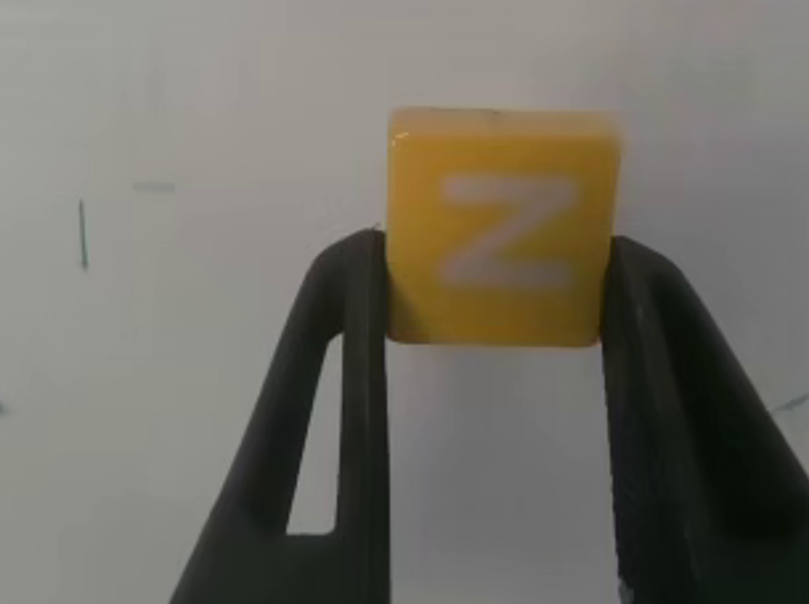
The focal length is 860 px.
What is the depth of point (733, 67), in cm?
15.5
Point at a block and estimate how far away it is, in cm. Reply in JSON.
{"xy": [502, 176], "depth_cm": 11.5}
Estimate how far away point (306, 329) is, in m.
0.112
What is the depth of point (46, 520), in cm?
19.6
